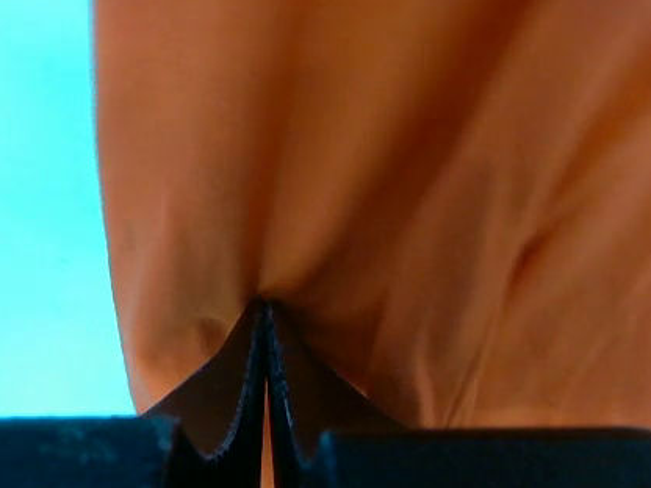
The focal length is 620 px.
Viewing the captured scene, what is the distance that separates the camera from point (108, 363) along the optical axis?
0.18 metres

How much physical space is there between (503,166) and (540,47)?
2.0 centimetres

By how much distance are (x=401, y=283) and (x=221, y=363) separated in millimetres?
41

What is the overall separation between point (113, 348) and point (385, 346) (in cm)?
8.7

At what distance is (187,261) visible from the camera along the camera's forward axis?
13.7cm

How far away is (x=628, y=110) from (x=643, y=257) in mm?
28

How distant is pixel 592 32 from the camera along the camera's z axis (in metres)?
0.09

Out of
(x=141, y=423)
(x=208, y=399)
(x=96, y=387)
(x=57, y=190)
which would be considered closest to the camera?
(x=141, y=423)

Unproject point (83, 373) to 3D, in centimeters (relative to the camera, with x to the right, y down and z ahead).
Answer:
(-7.7, 4.1, 19.2)

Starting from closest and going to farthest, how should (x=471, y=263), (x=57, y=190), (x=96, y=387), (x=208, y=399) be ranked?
1. (x=208, y=399)
2. (x=471, y=263)
3. (x=57, y=190)
4. (x=96, y=387)

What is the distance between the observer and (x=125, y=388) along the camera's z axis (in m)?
0.19

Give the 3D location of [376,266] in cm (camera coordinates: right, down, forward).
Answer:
(1.0, 0.5, 12.6)

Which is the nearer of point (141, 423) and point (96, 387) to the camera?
point (141, 423)

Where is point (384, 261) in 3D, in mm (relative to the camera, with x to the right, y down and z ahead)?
(11, 4, 125)

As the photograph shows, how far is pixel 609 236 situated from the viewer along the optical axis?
11.1cm

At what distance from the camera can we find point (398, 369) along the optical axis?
137mm

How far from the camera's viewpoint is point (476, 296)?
12.3 cm

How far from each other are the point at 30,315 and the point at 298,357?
0.368ft

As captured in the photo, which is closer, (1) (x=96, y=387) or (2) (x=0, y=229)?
(2) (x=0, y=229)

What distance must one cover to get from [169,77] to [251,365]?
55mm

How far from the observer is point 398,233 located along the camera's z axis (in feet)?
0.40

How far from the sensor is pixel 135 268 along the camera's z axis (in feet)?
0.48

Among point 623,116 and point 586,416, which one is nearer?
point 623,116
